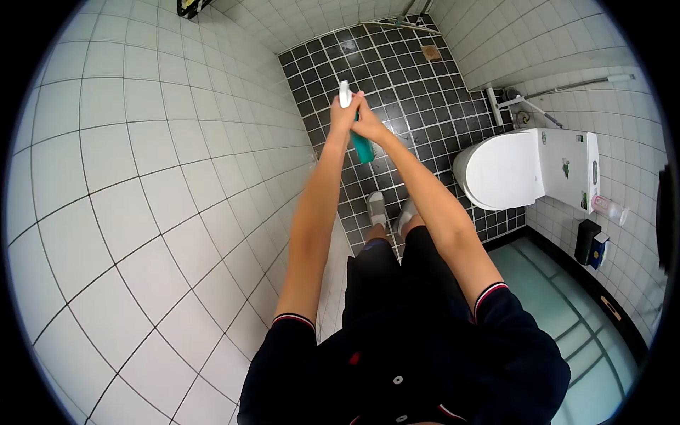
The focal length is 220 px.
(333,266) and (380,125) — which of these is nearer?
(380,125)

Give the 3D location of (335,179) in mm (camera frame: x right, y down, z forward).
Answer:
(-9, -80, 423)

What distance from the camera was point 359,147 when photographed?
56.5 centimetres

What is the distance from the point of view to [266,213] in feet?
1.92

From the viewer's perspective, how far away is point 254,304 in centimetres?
41.5

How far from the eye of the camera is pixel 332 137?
430 mm

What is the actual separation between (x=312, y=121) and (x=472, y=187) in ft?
3.30

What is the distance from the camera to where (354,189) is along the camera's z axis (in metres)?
1.35

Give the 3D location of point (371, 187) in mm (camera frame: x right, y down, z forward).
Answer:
(187, -202, 1329)

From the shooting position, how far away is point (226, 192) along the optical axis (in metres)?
0.43

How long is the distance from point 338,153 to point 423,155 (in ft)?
3.17

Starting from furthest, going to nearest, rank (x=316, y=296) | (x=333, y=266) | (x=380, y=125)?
1. (x=333, y=266)
2. (x=380, y=125)
3. (x=316, y=296)

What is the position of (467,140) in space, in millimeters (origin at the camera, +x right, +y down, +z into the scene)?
(794, -499, 1134)

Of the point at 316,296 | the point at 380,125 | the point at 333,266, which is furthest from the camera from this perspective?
the point at 333,266

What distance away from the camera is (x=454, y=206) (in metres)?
0.32

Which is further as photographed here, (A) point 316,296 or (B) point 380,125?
(B) point 380,125

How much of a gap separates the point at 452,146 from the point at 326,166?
1.10 m

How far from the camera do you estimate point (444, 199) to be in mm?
331

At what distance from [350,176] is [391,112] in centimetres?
46.8

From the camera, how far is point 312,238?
37.1 cm

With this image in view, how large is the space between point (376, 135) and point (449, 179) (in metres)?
1.04

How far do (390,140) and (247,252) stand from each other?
15.44 inches
